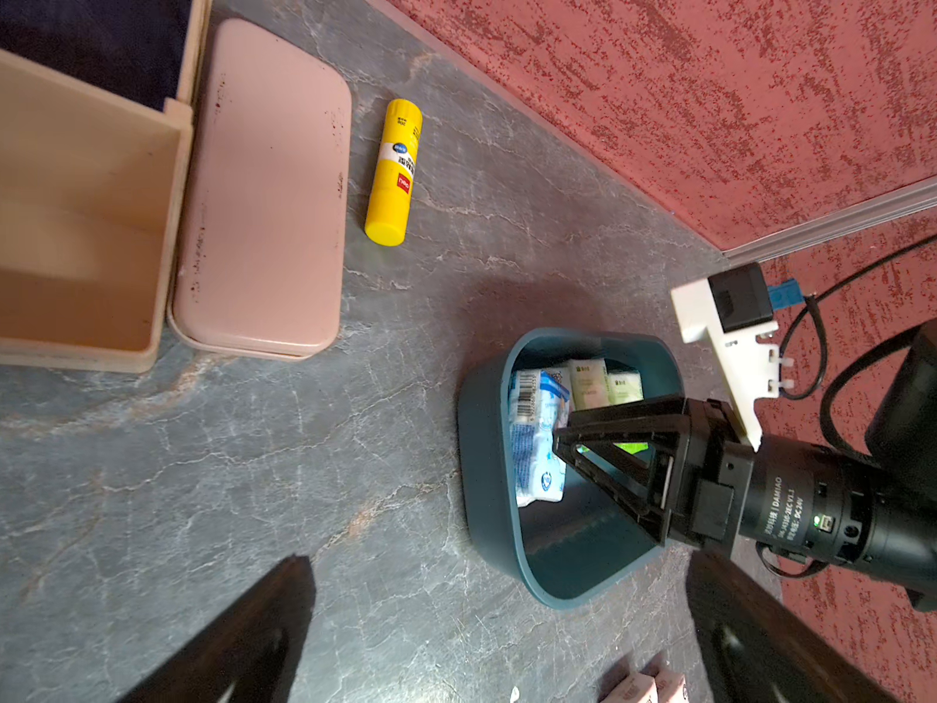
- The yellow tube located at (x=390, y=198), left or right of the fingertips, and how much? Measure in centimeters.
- left: 7.1 centimeters
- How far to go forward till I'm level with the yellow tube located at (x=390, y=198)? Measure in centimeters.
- 20.5 centimeters
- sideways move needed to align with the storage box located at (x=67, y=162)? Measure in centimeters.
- left: 14.6 centimeters
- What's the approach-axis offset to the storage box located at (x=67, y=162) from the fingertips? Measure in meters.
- 0.082 meters
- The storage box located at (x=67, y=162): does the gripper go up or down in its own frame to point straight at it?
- up
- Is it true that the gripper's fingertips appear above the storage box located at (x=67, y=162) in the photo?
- no
